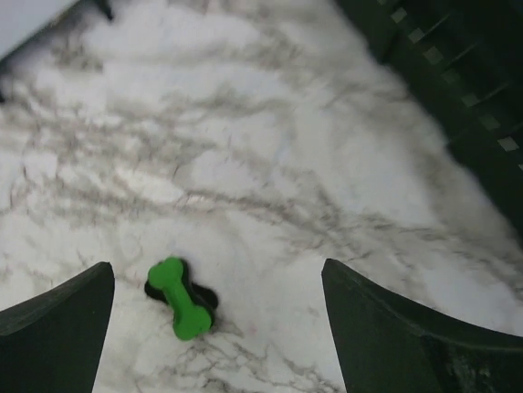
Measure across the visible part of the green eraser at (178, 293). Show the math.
Real size ≈ 7.2 cm
Endpoints: (162, 262), (199, 334)
Size in pixels = sqrt((199 - 162)^2 + (334 - 262)^2) = 81 px
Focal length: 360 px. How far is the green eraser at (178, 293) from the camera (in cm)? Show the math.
Distance from the camera = focal length * real size / size in pixels = 360 * 7.2 / 81 = 32.0 cm
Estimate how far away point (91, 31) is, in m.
0.391
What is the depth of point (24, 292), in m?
0.360
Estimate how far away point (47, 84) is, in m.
0.389
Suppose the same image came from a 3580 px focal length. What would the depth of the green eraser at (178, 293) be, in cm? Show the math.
Distance from the camera = focal length * real size / size in pixels = 3580 * 7.2 / 81 = 318.2 cm
